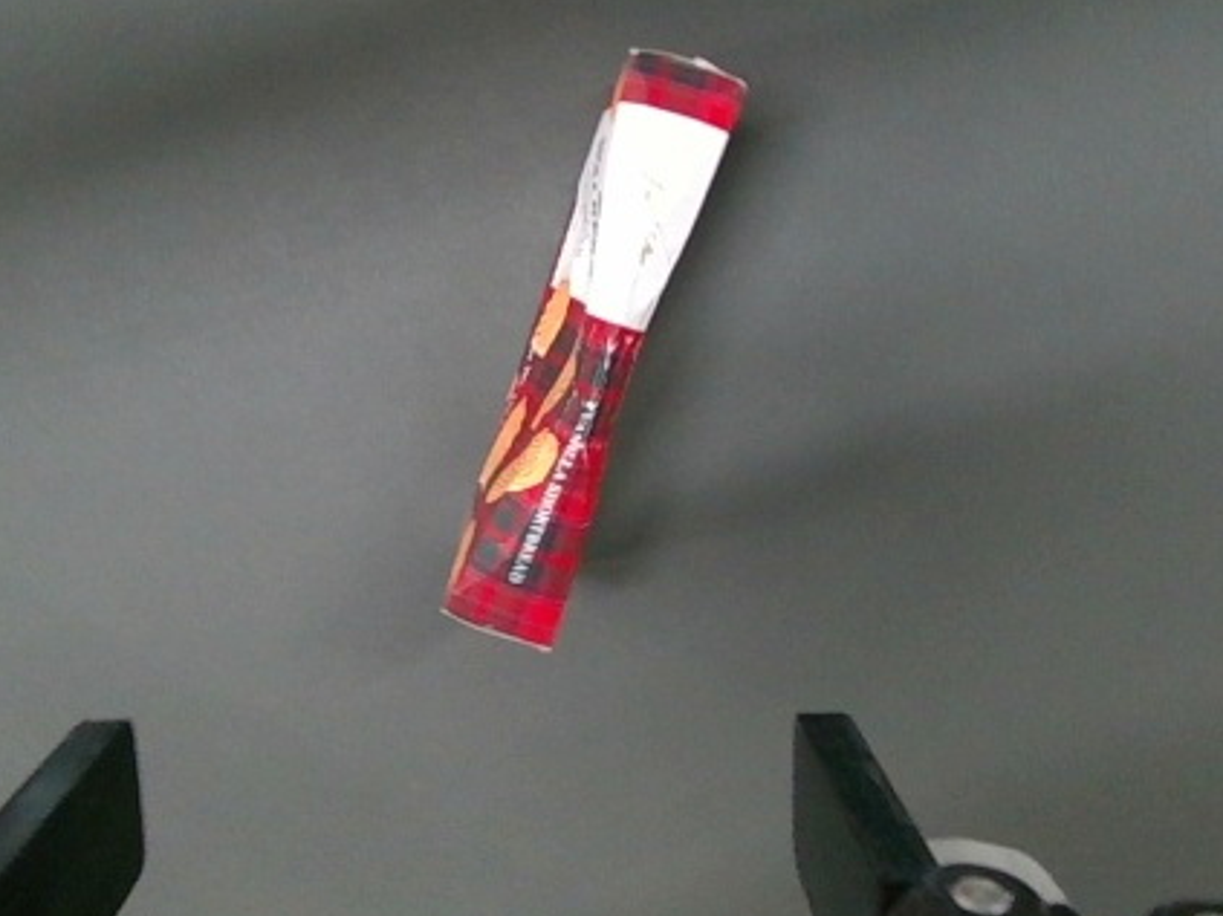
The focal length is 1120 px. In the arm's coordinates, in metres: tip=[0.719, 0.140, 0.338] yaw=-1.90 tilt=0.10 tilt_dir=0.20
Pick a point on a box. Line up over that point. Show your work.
Box: at (591, 356)
Going straight down, the gripper lands at: (535, 467)
Gap right in the image ≈ 0.020 m
Gap up in the image ≈ 0.038 m
Image right, in the arm's axes = (cos(yaw), sin(yaw)) = (cos(-1.90), sin(-1.90)) = (-0.323, -0.946)
Image up, in the arm's axes = (-sin(yaw), cos(yaw)) = (0.946, -0.323)
Move = gap right · image right + gap up · image up = 0.020 · (-0.323, -0.946) + 0.038 · (0.946, -0.323) = (0.029, -0.031) m
Goal = tip + move = (0.719, 0.140) + (0.029, -0.031) = (0.748, 0.109) m
Distance to move = √(0.029² + (-0.031)²) = 0.042 m
Lined up to begin with (within 0.02 m)? 0.042 ≥ 0.02, so no
